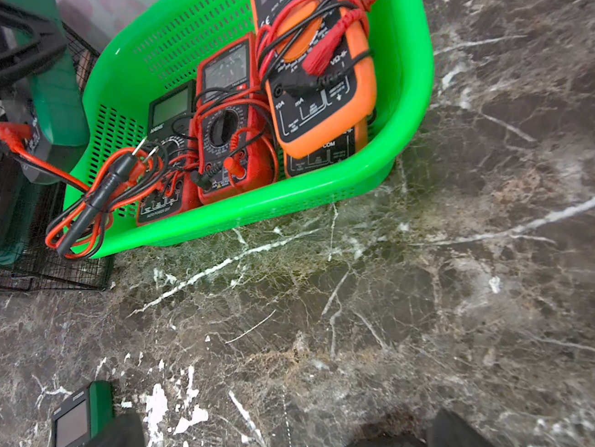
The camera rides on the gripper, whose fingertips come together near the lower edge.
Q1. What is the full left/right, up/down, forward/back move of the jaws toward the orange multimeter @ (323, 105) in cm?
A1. Reaching the orange multimeter @ (323, 105) means the fingers travel 2.4 centimeters to the right, 8.0 centimeters up and 16.2 centimeters forward.

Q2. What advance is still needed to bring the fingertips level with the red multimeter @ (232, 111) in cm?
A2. Counting only the direction the gripper points, the red multimeter @ (232, 111) is ahead of the jaw tips by 27.4 centimeters.

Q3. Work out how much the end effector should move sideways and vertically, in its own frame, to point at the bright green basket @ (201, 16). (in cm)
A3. The in-plane displacement from the gripper axis to the bright green basket @ (201, 16) amounts to 9.6 centimeters to the left and 15.8 centimeters up.

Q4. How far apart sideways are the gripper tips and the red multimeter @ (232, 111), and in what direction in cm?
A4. Taken left-right from the claw, the red multimeter @ (232, 111) is located 5.5 centimeters to the left.

